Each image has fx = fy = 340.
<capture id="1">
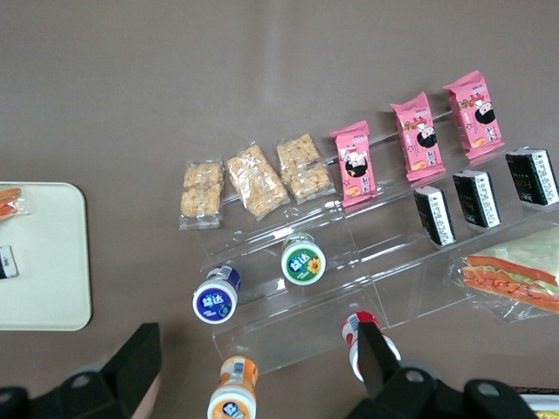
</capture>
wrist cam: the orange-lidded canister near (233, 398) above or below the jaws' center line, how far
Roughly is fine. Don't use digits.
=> Down nineteen centimetres.
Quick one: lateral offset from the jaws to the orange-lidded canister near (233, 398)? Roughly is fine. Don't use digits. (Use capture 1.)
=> Left five centimetres.
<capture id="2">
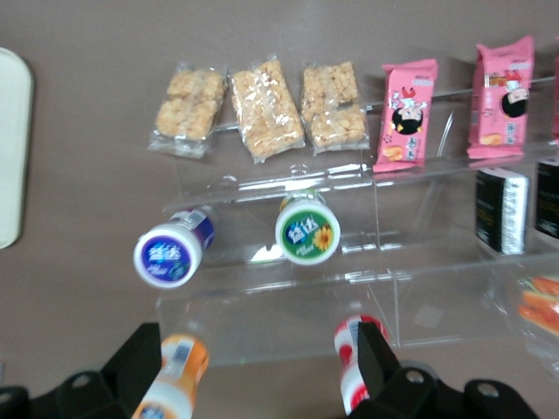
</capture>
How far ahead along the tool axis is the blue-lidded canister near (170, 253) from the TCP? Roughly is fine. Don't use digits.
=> Fourteen centimetres.
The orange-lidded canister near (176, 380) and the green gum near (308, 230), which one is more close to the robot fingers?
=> The green gum.
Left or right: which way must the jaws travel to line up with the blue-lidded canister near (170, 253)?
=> Left.
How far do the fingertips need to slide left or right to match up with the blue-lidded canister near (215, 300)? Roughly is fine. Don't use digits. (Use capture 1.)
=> Left eight centimetres.
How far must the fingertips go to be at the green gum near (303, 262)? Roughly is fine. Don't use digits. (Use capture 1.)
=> Twenty-seven centimetres.
